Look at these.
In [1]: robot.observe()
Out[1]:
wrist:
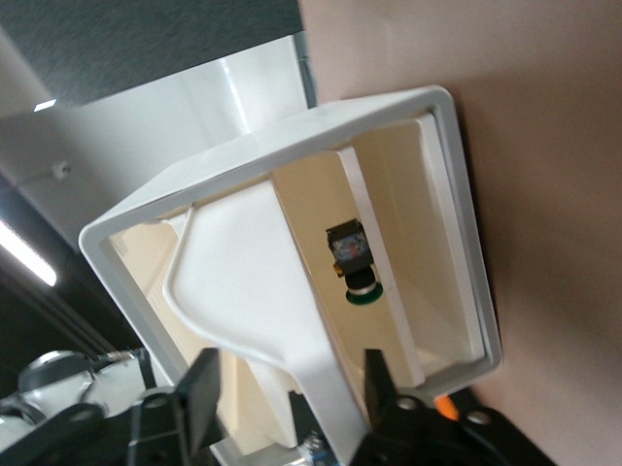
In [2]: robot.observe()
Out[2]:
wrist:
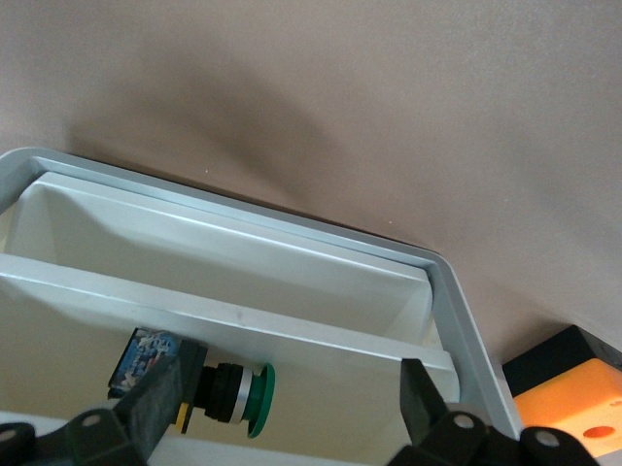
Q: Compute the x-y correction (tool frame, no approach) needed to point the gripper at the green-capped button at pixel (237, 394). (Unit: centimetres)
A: left by 2.9 cm, then down by 2.0 cm
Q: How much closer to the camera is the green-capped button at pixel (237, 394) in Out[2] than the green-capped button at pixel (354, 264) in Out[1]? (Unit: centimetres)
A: 16.4 cm
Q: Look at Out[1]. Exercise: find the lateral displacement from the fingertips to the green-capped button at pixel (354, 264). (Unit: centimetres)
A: right by 4.8 cm
